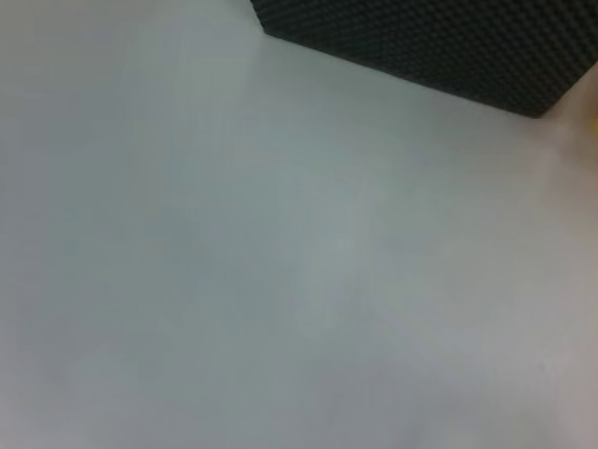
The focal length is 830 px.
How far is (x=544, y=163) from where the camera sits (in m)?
0.194

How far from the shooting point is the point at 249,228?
0.199 metres

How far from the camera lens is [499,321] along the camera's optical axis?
19.2 centimetres

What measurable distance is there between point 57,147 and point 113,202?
2.0 centimetres

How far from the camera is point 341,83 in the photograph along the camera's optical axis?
0.656 ft

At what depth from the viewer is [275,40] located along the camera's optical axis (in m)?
0.202

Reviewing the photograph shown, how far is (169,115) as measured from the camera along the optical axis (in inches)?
8.00

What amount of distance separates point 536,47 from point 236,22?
0.083m

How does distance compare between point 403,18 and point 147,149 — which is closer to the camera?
point 403,18

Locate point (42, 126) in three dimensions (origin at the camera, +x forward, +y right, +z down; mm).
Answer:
(206, -63, -24)

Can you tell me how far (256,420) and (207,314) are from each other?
2.7cm

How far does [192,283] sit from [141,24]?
0.066m

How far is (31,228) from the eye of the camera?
8.02 inches

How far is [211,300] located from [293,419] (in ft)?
0.109

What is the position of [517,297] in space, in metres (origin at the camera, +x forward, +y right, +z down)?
(0.192, 0.050, 0.017)

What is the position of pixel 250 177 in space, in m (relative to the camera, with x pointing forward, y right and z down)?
(0.200, -0.012, -0.011)

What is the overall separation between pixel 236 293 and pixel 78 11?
81 millimetres

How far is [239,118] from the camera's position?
20.1 cm

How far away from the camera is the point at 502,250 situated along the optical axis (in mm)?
193
